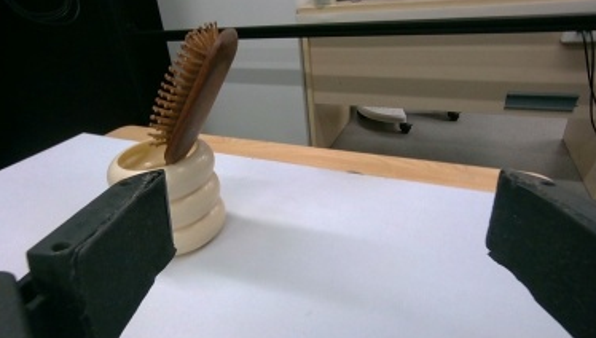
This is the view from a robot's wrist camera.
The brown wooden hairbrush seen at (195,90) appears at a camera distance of 27 cm.
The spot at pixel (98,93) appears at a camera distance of 150 cm.
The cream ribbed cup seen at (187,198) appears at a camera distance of 33 cm.
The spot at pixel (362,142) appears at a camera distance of 192 cm.
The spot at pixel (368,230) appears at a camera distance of 36 cm.
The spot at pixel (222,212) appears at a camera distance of 38 cm.
